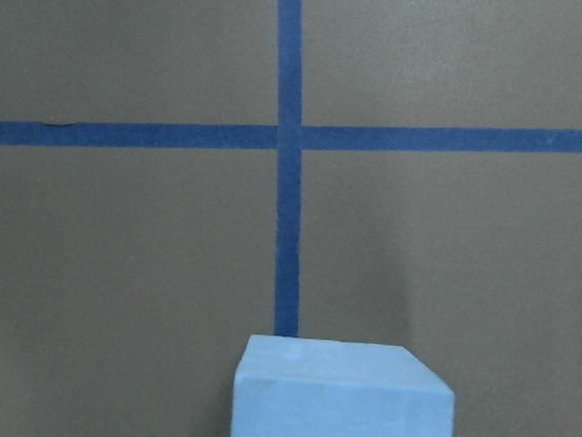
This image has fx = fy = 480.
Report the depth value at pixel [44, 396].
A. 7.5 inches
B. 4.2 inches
A
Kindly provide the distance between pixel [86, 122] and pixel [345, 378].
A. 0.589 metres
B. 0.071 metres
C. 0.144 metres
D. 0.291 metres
C
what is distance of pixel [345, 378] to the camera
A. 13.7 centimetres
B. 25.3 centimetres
A
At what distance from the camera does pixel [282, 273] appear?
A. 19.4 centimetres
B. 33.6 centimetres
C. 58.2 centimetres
A
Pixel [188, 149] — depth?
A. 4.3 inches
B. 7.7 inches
B
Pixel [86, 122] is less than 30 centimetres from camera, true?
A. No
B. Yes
B
